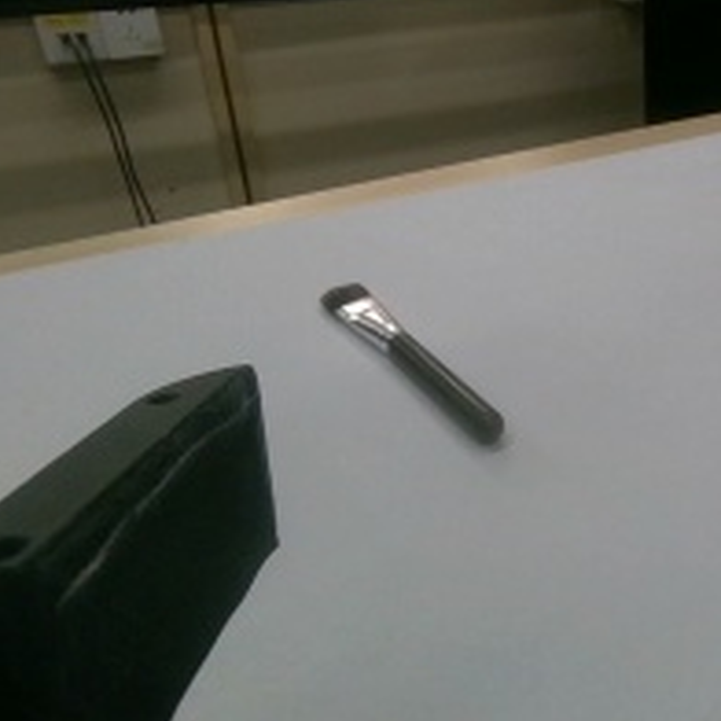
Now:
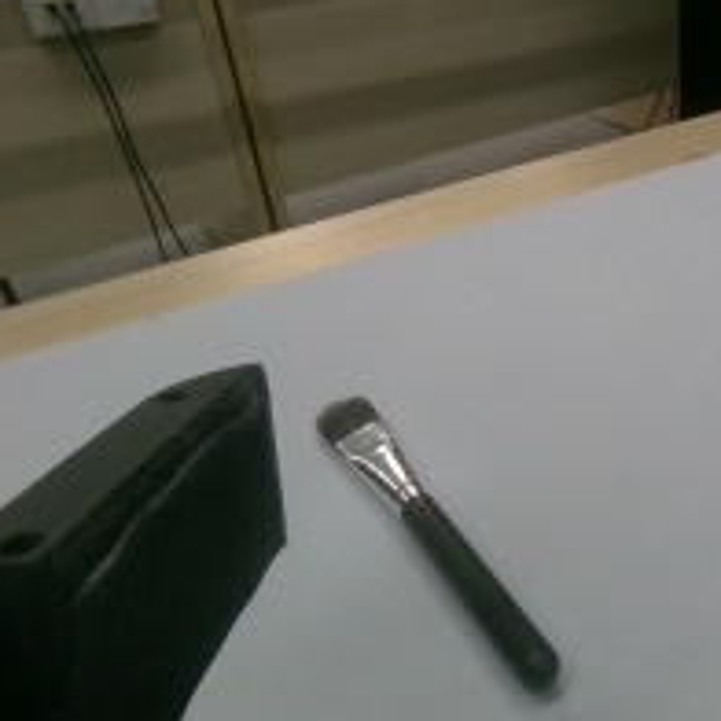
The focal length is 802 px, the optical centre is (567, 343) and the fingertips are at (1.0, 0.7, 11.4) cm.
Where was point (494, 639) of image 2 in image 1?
[453, 412]
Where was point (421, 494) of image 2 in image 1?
[402, 332]
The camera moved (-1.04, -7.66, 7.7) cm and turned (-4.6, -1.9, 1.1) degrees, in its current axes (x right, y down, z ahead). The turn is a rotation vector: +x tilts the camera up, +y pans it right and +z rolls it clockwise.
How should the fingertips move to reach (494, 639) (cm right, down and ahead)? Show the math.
In image 1: (453, 412)
Lens distortion: small
Without the rotation = (453, 412) rotated by (4.6, 1.9, -1.1) degrees = (481, 349)
Shift in y = 349 − 639 = -290 px
Pixels from centre = 349 − 343 = 6 px
Depth = (focal length × move down − pixels from centre × move ahead) ÷ shift = (802 × (-7.66) − 6 × 7.7) ÷ (-290) = (-6143.32 − 46.2) ÷ (-290) = -6189.52 ÷ (-290) = 21.3 cm
Right of the camera = (x − centre x) × depth ÷ focal length = (494 − 567) × 21.3 ÷ 802 = -1.9 cm
Down from the camera = (y − centre y) × depth ÷ focal length = (639 − 343) × 21.3 ÷ 802 = 7.9 cm
Offset = (right, down, depth) − fingertips = (-1.9, 7.9, 21.3) − (1.0, 0.7, 11.4) = (-2.9, 7.2, 9.9) cm
If I closed now, would that point be between the fingertips? no
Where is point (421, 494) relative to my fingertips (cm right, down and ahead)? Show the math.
In image 1: (402, 332)
Lens distortion: small
Without the rotation = (402, 332) rotated by (4.6, 1.9, -1.1) degrees = (428, 271)
Shift in y = 271 − 494 = -223 px
Pixels from centre = 271 − 343 = -72 px
Depth = (focal length × move down − pixels from centre × move ahead) ÷ shift = (802 × (-7.66) − (-72) × 7.7) ÷ (-223) = (-6143.32 − (-554.4)) ÷ (-223) = -5588.92 ÷ (-223) = 25.1 cm
Right of the camera = (x − centre x) × depth ÷ focal length = (421 − 567) × 25.1 ÷ 802 = -4.6 cm
Down from the camera = (y − centre y) × depth ÷ focal length = (494 − 343) × 25.1 ÷ 802 = 4.7 cm
Offset = (right, down, depth) − fingertips = (-4.6, 4.7, 25.1) − (1.0, 0.7, 11.4) = (-5.6, 4.0, 13.7) cm
If I closed now, would that point be between the fingertips? no
